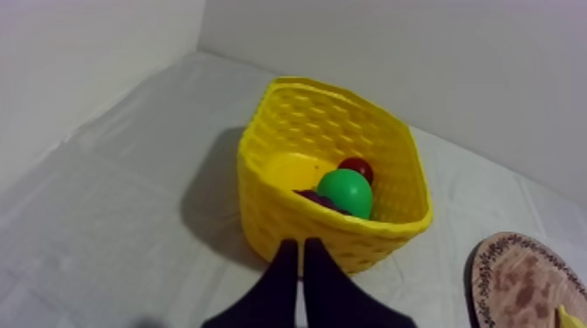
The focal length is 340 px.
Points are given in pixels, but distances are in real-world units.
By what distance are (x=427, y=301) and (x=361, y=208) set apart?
0.413 feet

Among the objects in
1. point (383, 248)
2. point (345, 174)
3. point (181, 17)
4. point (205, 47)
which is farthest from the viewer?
point (205, 47)

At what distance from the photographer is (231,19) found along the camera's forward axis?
647 mm

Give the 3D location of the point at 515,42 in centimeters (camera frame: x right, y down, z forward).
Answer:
(41.8, -23.5, 50.1)

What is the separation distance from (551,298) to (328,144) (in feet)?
1.258

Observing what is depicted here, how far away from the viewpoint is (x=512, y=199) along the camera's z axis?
20.08 inches

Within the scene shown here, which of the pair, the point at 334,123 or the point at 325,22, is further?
the point at 325,22

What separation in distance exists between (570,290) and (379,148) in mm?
364

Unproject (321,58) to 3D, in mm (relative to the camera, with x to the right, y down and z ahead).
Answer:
(55, -214, 641)

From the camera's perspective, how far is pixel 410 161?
14.31 inches

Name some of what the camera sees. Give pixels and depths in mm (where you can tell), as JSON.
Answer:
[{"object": "yellow woven plastic basket", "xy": [280, 209], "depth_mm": 255}, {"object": "small red fruit", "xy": [355, 165]}, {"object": "green round toy fruit", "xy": [344, 193], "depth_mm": 345}]

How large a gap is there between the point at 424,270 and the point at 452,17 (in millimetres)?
445

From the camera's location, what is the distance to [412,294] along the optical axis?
0.322 m

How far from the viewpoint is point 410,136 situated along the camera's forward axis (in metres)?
0.387

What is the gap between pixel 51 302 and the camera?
221 millimetres

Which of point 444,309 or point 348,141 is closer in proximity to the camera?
point 444,309

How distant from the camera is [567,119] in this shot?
0.530m

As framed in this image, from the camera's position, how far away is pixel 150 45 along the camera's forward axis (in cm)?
51.1
